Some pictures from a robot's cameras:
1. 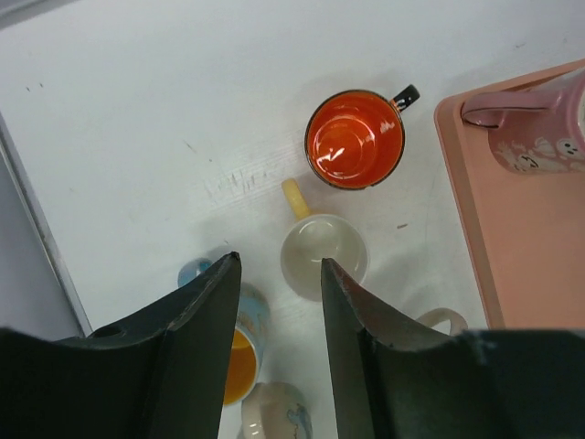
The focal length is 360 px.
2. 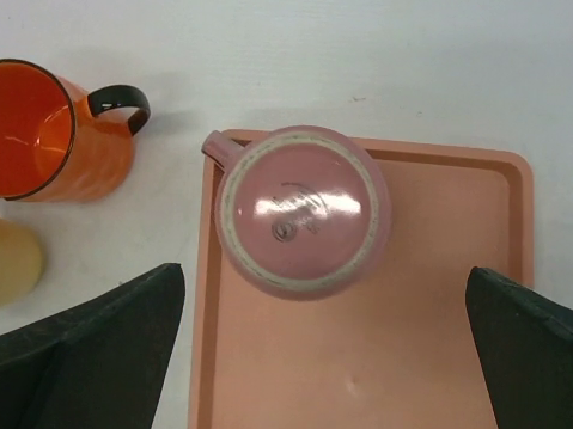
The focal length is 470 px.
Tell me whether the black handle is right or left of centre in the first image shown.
right
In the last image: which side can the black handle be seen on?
left
